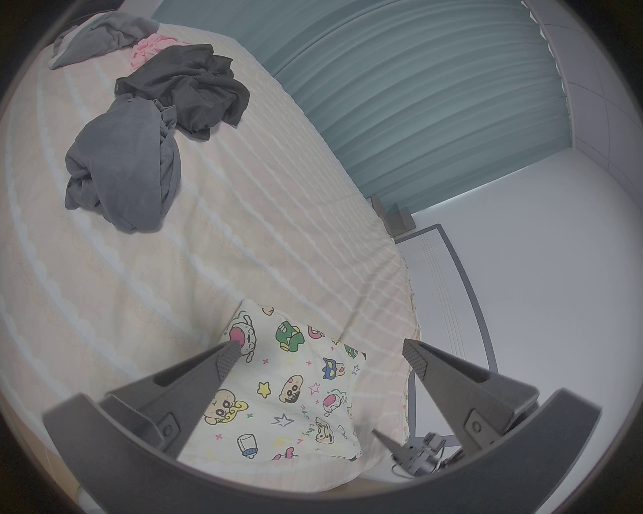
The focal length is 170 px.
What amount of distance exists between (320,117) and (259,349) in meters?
1.49

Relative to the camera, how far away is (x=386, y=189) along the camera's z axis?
150.4 cm

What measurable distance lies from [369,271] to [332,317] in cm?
34.2

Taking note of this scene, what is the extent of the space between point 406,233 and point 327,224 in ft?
3.87

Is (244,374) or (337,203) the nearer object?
(244,374)

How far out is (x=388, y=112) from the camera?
1.00 metres

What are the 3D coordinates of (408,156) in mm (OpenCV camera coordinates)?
(723, -842, 1231)

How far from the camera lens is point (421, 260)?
119.1 cm

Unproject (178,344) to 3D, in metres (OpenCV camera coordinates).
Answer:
(-0.163, 0.100, 0.150)

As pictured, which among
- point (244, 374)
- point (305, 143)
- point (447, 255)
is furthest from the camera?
point (447, 255)

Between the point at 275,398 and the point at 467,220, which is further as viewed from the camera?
the point at 467,220

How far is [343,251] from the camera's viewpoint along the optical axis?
584mm

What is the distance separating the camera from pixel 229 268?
0.24 m

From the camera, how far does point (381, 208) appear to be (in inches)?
62.30

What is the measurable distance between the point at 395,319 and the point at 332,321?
36.8 centimetres

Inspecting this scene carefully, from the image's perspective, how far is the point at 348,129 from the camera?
1.15 meters

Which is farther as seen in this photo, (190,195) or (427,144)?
(427,144)

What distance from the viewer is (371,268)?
0.72 m

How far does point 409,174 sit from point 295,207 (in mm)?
1378

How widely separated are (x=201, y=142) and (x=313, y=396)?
0.51 metres

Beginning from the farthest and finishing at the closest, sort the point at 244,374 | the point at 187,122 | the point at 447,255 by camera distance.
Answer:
the point at 447,255, the point at 187,122, the point at 244,374

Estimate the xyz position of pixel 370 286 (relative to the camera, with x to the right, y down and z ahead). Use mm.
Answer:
(189, 114, 643)

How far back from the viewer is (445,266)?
104.3cm
